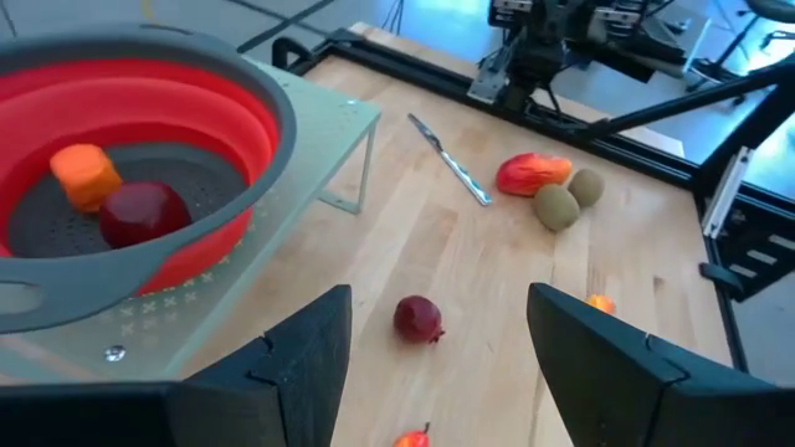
Would the brownish-green oval fruit at (555, 206) go between two walls 5 cm apart?
No.

Please report the distance between the lens and the dark red round fruit at (144, 210). A rough figure will do.
Around 22 cm.

I need to know which is nearer the camera, the brownish-green oval fruit at (555, 206) or the orange toy fruit at (81, 165).
The orange toy fruit.

